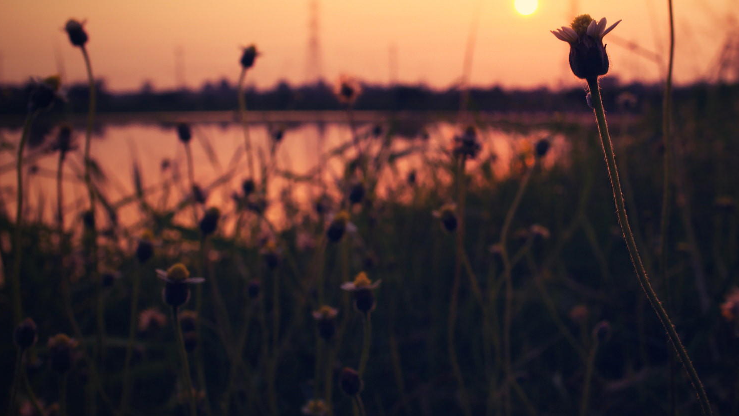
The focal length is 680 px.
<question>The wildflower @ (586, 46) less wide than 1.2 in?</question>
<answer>yes</answer>
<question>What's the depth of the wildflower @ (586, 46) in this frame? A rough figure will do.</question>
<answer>13 cm</answer>
